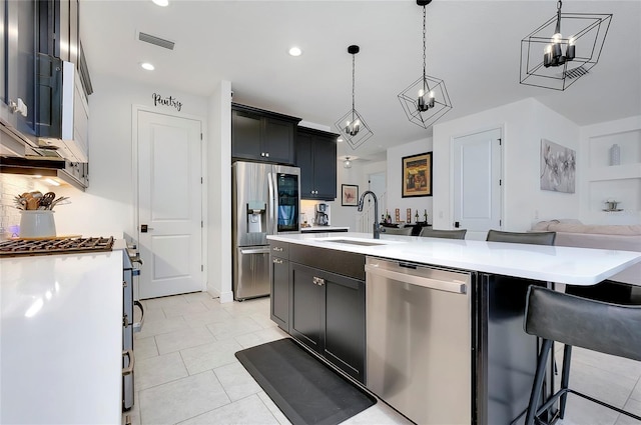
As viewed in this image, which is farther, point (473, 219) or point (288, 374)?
point (473, 219)

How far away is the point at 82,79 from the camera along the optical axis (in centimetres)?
269

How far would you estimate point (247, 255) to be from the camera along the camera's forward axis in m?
3.69

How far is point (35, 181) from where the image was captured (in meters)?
2.64

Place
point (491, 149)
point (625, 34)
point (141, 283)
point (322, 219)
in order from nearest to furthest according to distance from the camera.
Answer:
point (625, 34), point (141, 283), point (491, 149), point (322, 219)

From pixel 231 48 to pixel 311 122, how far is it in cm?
255

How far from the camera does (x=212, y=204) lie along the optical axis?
3959 millimetres

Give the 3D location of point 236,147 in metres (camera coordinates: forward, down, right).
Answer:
(3.86, -0.88, -1.13)

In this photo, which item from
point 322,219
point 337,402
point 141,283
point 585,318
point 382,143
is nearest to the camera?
point 585,318

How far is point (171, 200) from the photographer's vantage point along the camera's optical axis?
12.8ft

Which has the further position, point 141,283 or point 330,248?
point 141,283

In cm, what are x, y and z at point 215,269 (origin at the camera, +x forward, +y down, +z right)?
(387, 77, -141)

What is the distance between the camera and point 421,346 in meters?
1.40

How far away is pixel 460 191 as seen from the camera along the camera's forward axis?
4895mm

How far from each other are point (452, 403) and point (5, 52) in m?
2.25

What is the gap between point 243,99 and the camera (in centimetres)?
427

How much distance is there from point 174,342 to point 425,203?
523cm

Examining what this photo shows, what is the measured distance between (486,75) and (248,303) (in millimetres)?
4025

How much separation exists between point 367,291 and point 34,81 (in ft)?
6.47

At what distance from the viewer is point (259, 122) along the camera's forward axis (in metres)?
4.07

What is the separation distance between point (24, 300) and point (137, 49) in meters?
3.09

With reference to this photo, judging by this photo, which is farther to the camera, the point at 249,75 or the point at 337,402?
the point at 249,75

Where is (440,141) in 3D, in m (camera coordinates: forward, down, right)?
(5.18, -1.28, 2.16)
